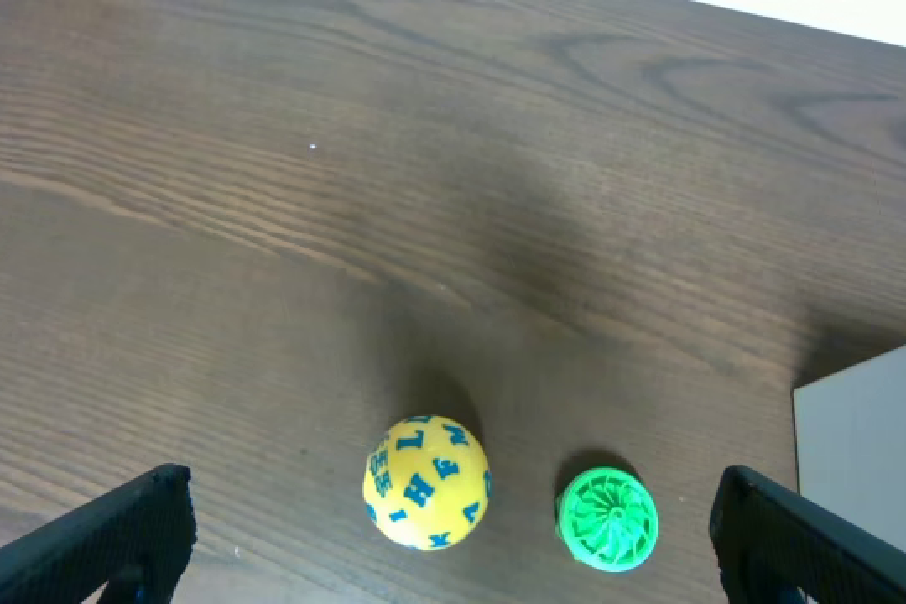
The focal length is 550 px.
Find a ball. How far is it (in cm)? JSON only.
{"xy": [428, 470], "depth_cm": 25.4}
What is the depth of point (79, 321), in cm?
34.4
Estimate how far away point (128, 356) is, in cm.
33.6
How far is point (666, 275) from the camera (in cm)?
37.4
